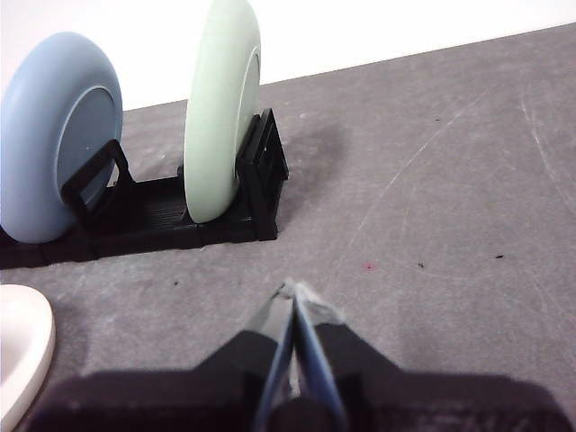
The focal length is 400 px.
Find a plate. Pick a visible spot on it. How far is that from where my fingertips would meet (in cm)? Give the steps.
Where the fingertips would meet: at (294, 293), depth ≈ 13.4 cm
Plate: at (63, 99), depth ≈ 32.0 cm
Ahead = object depth - fingertip depth = 32.0 - 13.4 = 18.6 cm
Right of the fingertips ≈ -18.2 cm
Down from the fingertips ≈ -11.7 cm
Total distance = √(ahead² + right² + down²) = √(18.6² + (-18.2)² + (-11.7)²) = 28.5 cm
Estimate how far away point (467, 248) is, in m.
0.296
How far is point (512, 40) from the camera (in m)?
0.641
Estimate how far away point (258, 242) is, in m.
0.360
